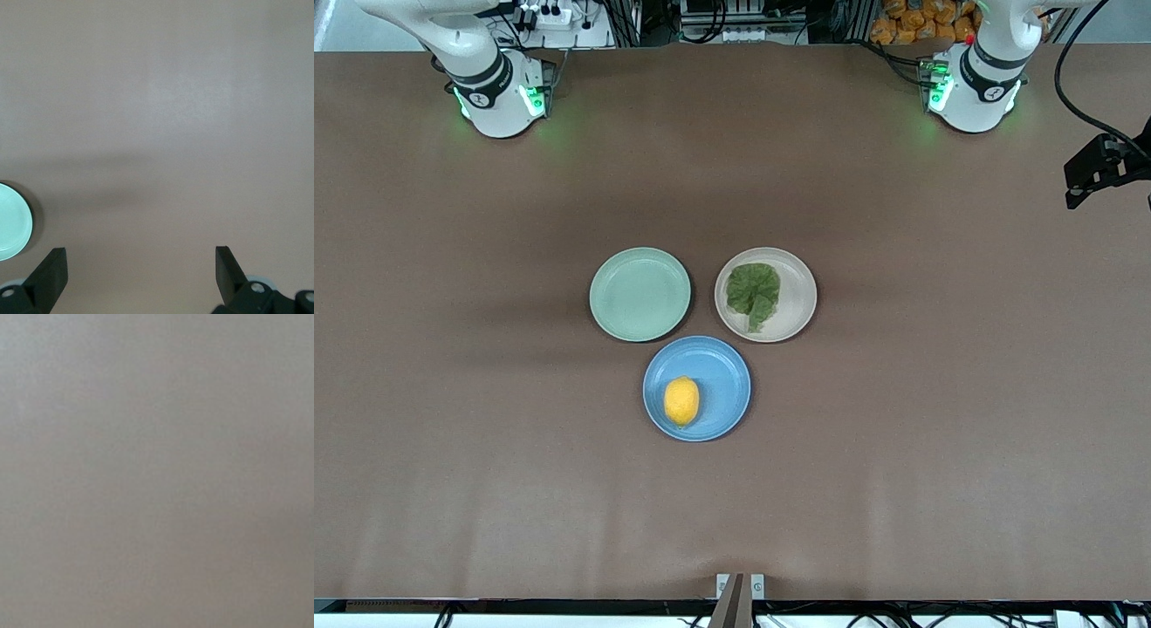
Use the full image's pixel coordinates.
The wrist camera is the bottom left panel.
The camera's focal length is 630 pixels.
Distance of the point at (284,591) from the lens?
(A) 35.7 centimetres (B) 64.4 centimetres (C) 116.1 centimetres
(B) 64.4 centimetres
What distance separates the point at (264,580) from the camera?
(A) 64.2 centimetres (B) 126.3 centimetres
(A) 64.2 centimetres
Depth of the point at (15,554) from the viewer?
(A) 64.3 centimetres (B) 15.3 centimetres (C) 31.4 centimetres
(A) 64.3 centimetres
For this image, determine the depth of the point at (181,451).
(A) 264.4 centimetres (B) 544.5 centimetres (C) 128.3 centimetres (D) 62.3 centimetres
(D) 62.3 centimetres
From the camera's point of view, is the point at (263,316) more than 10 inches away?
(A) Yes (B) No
(A) Yes
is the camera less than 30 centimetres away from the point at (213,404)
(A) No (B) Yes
(A) No
